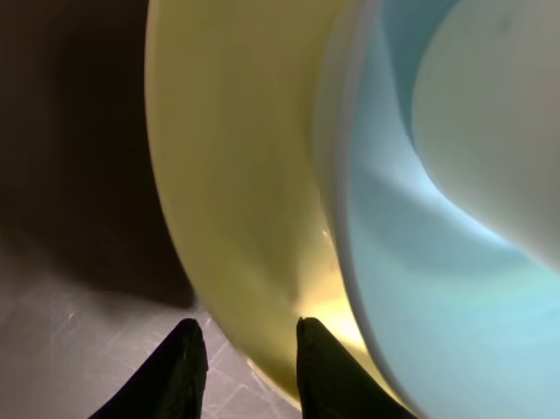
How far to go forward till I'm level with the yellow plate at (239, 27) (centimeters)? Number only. 2.4
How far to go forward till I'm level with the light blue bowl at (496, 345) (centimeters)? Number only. 0.8
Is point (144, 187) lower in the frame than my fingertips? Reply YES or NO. NO
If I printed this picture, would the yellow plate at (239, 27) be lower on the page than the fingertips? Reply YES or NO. NO
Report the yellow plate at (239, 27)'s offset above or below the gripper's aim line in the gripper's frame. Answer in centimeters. up 6.7
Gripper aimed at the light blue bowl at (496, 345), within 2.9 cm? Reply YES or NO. NO
